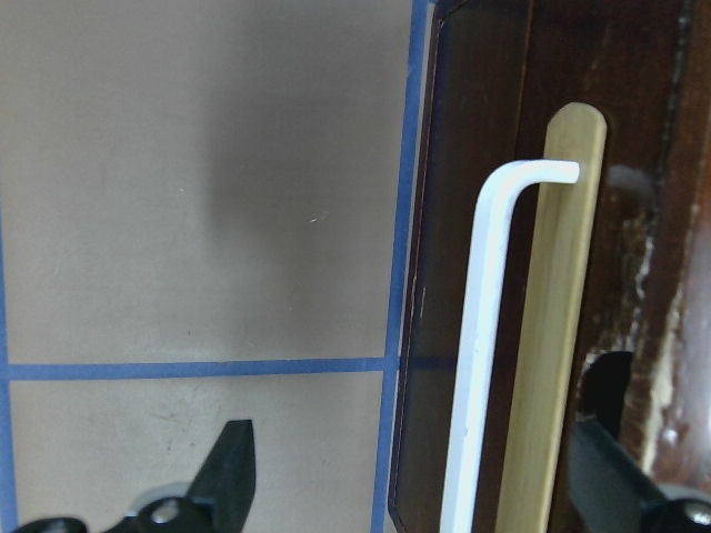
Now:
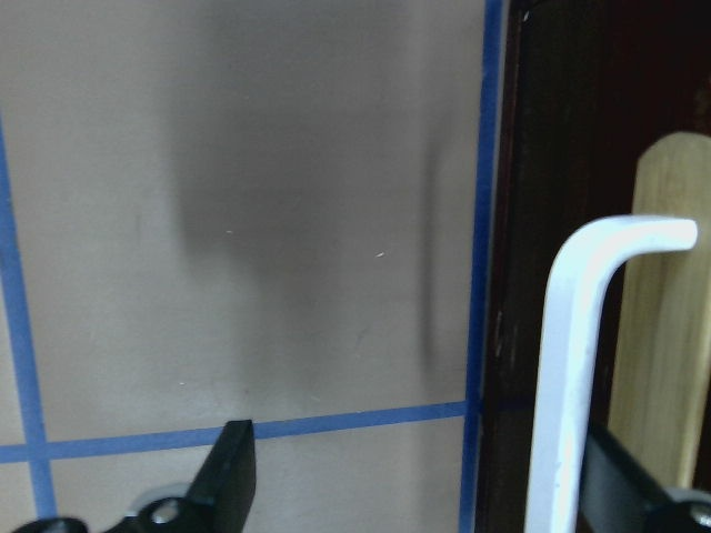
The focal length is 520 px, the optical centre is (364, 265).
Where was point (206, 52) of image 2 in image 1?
[170, 35]
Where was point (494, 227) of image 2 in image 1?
[414, 204]
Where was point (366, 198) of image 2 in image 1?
[302, 170]
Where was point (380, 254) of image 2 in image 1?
[313, 220]
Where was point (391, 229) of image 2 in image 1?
[324, 199]
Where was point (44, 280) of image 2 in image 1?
[18, 219]
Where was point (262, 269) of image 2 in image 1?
[209, 225]
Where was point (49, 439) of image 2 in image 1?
[10, 361]
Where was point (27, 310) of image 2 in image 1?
[0, 244]
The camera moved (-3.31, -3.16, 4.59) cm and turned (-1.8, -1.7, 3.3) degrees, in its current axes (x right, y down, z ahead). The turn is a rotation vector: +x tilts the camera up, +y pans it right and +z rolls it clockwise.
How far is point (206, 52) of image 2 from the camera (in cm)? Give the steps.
Match in image 1: (170, 35)
Lens distortion: small
With the camera's turn undone = (170, 35) rotated by (1.8, 1.7, -3.3) degrees = (171, 29)
Disparity in x = 171 − 206 = -35 px
Pixels from centre = 171 − 364 = -193 px
Depth = (focal length × move right − pixels from centre × move ahead) ÷ disparity = (520 × (-3.31) − (-193) × 4.59) ÷ (-35) = (-1721.2 − (-885.87)) ÷ (-35) = -835.33 ÷ (-35) = 23.9 cm
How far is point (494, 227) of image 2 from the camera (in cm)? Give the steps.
Match in image 1: (414, 204)
Lens distortion: small
With the camera's turn undone = (414, 204) rotated by (1.8, 1.7, -3.3) degrees = (426, 184)
Disparity in x = 426 − 494 = -68 px
Pixels from centre = 426 − 364 = 62 px
Depth = (focal length × move right − pixels from centre × move ahead) ÷ disparity = (520 × (-3.31) − 62 × 4.59) ÷ (-68) = (-1721.2 − 284.58) ÷ (-68) = -2005.78 ÷ (-68) = 29.5 cm
